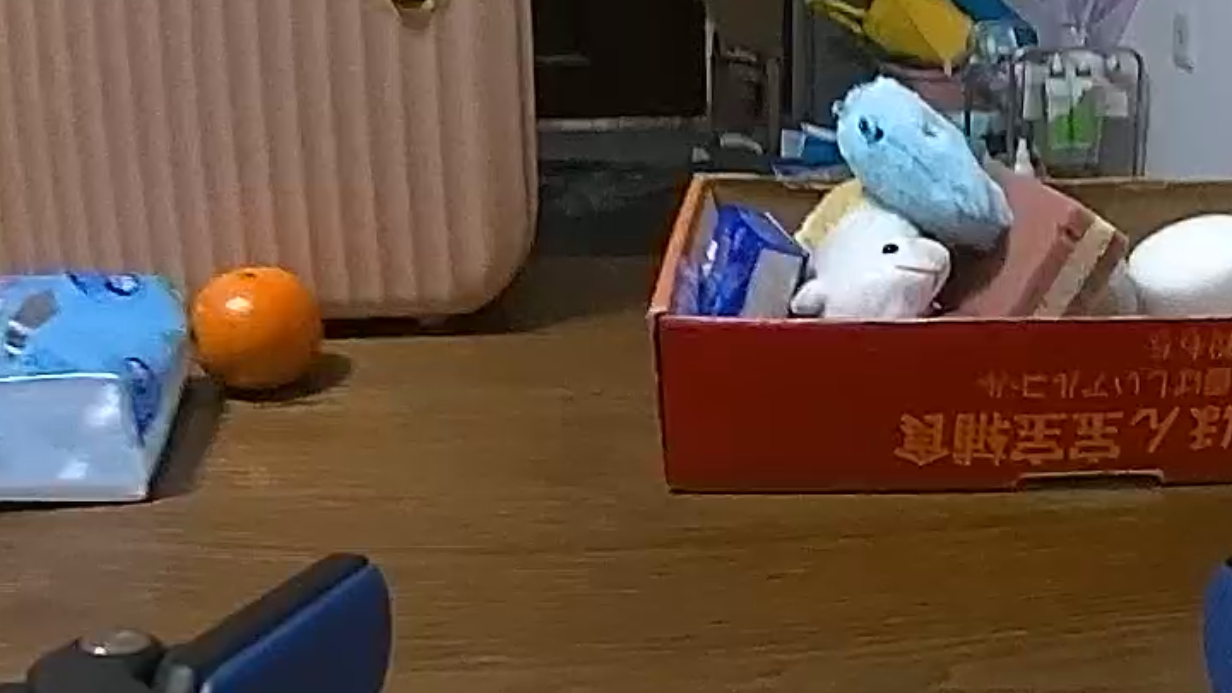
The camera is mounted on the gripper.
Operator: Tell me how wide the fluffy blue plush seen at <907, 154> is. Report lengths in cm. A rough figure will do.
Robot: 4
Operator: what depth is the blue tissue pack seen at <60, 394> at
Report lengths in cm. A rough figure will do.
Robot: 43
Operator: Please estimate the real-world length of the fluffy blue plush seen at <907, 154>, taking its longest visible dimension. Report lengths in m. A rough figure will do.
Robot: 0.09
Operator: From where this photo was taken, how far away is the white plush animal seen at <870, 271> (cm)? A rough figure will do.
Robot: 50
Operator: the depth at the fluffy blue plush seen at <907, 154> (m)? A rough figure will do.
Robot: 0.52
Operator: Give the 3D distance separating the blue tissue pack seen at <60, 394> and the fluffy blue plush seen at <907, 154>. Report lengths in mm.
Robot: 353
